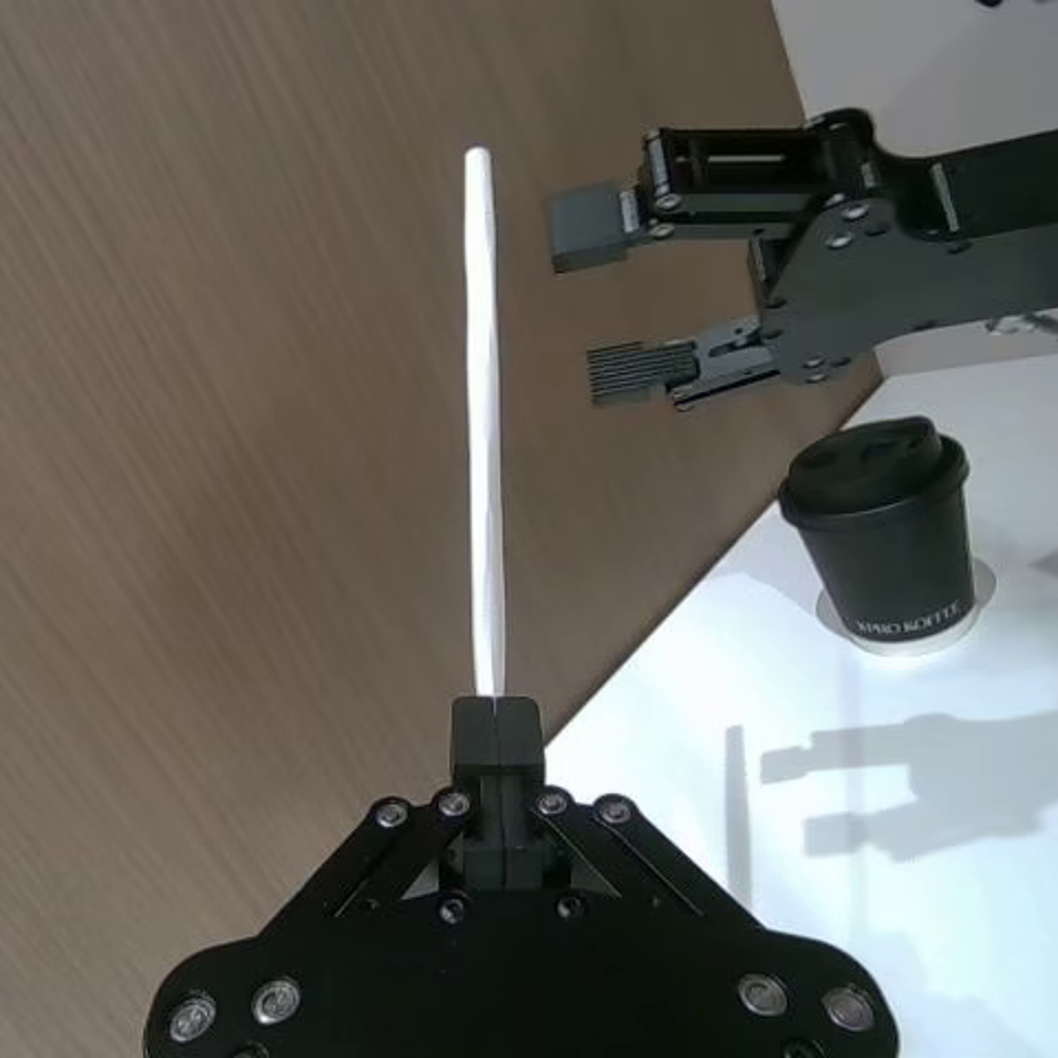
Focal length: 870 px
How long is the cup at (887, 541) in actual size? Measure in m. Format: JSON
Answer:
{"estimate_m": 0.113}
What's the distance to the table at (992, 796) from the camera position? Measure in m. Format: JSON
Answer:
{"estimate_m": 0.351}
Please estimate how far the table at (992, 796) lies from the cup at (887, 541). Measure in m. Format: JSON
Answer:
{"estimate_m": 0.121}
